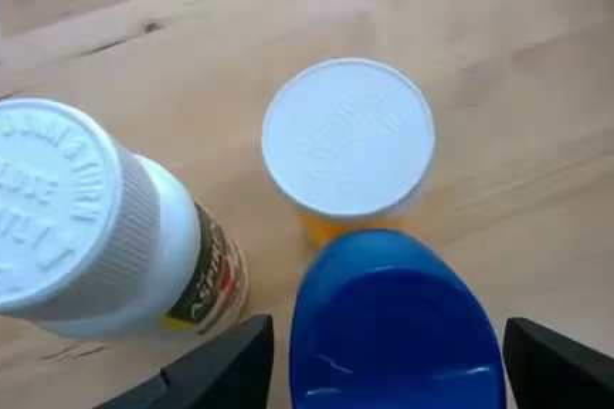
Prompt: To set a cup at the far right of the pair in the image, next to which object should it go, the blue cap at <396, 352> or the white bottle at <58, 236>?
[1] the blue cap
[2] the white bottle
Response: 1

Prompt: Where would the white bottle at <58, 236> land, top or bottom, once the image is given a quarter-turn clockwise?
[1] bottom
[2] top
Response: 2

